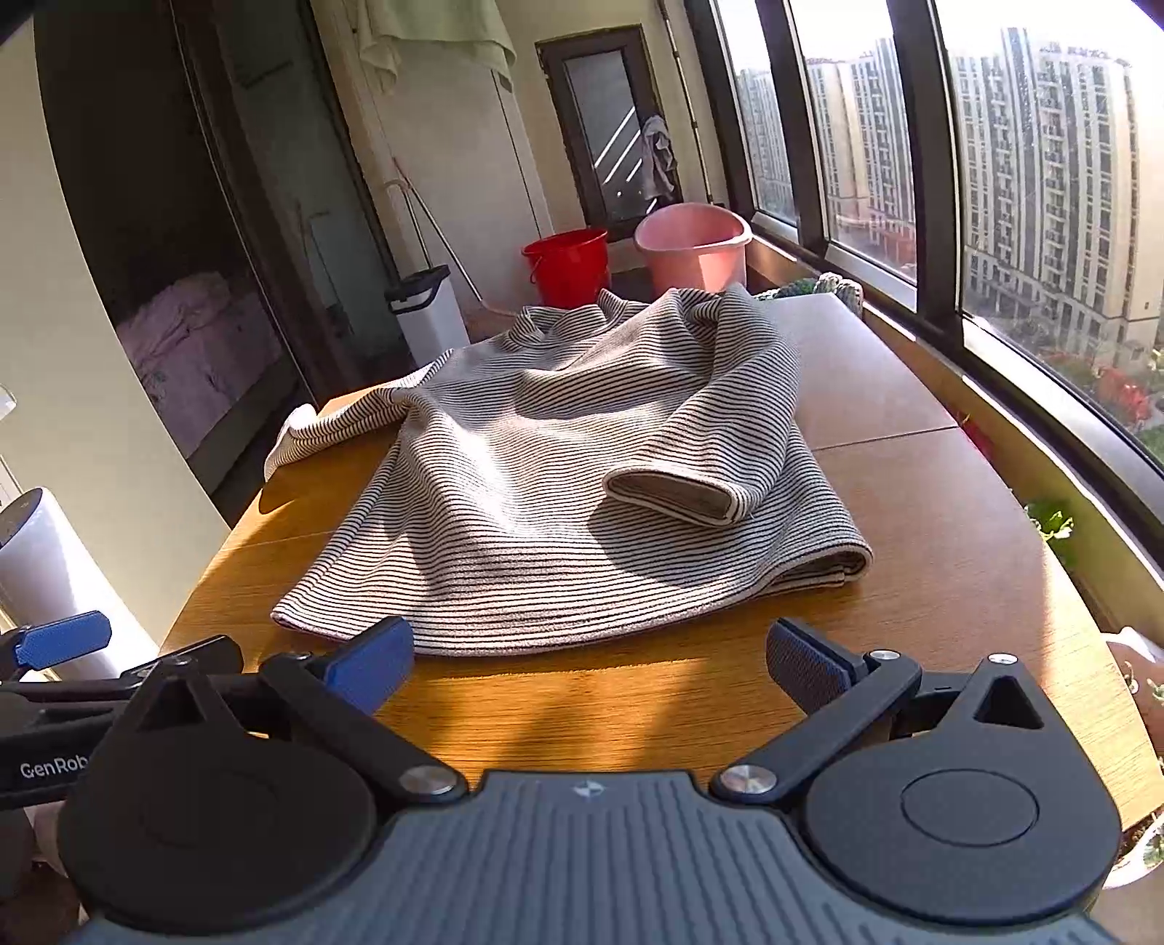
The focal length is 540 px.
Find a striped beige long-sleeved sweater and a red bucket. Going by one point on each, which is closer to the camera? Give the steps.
Striped beige long-sleeved sweater: at (552, 479), depth ≈ 34.1 cm
Red bucket: at (568, 264), depth ≈ 189.5 cm
Depths: 34.1 < 189.5
Answer: striped beige long-sleeved sweater
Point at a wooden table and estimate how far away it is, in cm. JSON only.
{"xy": [946, 552], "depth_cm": 22.8}
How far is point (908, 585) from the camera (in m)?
0.22
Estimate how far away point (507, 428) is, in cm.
41.0
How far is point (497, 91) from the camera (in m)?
1.71
